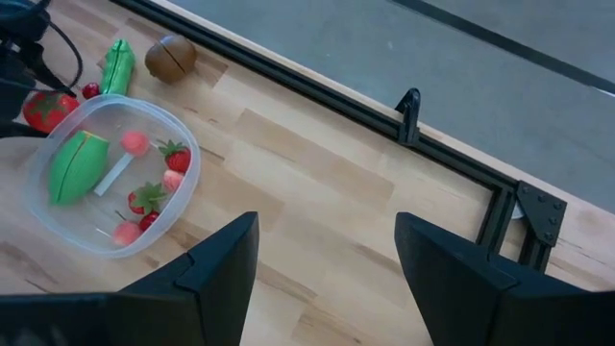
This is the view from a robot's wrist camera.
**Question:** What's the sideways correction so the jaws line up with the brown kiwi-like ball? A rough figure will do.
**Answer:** Left 181 mm

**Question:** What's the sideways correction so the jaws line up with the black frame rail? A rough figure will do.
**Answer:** Right 271 mm

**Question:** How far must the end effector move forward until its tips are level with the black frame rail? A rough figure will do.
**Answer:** About 235 mm

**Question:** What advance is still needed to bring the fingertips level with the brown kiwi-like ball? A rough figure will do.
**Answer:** About 321 mm

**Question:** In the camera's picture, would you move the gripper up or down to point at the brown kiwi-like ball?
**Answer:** Up

